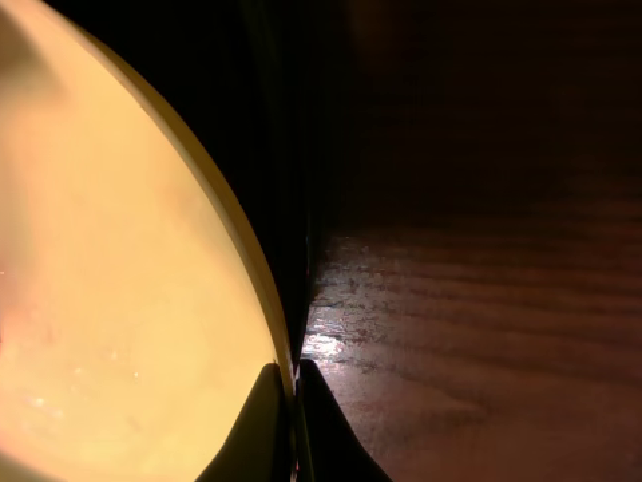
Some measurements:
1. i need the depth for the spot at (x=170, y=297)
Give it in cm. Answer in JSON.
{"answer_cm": 11.6}
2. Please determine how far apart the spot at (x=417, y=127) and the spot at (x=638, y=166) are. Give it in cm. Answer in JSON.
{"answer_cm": 5.1}
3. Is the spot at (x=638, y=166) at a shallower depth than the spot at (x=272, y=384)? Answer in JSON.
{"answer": false}
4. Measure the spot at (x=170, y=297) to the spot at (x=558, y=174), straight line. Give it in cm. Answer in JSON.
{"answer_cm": 10.4}
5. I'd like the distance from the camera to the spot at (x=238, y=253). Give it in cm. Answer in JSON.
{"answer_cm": 10.8}
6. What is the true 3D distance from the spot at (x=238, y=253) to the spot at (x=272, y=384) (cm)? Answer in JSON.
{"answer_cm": 3.8}
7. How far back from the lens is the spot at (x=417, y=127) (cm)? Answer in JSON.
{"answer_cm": 10.9}
